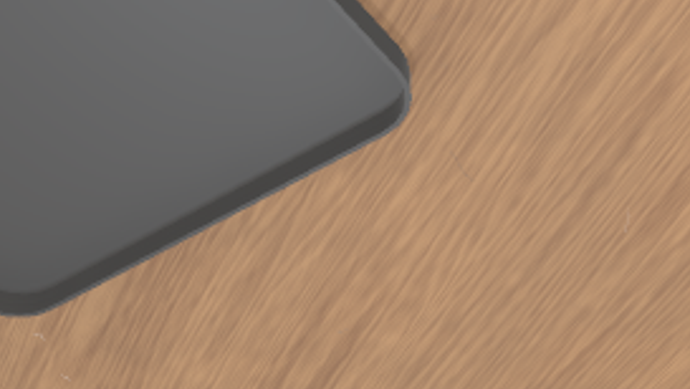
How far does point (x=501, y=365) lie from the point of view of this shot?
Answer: 58.5 centimeters
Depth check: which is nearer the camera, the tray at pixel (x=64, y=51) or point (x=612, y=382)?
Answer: The tray at pixel (x=64, y=51)
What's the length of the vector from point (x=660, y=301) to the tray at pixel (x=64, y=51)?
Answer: 27.4 centimeters
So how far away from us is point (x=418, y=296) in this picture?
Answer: 55.0 centimeters
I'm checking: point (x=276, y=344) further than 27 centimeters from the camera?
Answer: Yes
